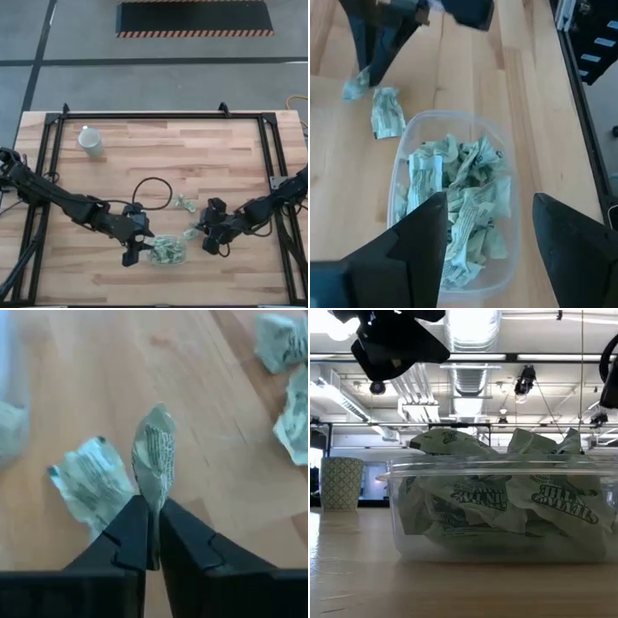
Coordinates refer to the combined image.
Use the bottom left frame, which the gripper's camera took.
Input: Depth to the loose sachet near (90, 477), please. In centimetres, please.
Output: 13.1 centimetres.
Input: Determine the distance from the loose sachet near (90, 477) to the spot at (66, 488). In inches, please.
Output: 0.5 inches.
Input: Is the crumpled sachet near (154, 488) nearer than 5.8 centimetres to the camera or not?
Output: Nope.
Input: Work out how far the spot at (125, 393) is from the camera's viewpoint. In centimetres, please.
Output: 15.2 centimetres.
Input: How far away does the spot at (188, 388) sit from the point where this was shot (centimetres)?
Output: 15.0 centimetres.
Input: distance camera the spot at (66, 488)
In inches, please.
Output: 5.2 inches.
